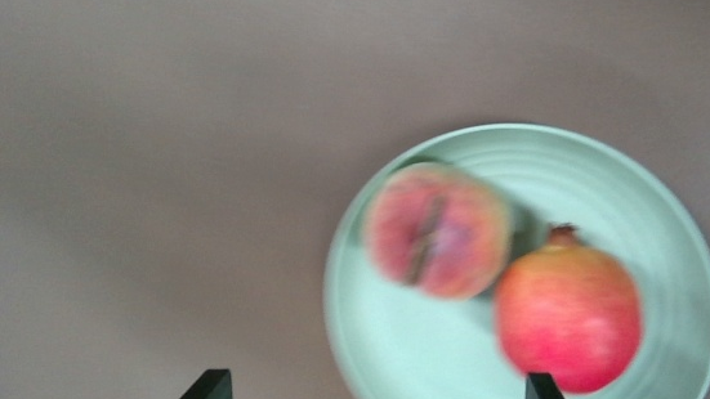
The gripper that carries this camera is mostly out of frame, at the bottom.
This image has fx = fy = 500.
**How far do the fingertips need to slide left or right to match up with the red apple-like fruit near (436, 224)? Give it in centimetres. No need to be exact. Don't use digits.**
Two centimetres right.

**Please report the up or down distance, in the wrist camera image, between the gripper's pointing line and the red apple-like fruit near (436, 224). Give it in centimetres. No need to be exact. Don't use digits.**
Four centimetres up.

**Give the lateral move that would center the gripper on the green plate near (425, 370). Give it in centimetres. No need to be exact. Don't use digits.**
Two centimetres right.

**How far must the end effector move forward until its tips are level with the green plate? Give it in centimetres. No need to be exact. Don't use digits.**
Sixteen centimetres.

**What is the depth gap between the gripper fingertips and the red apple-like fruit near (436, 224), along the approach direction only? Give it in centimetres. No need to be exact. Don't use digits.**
Eight centimetres.

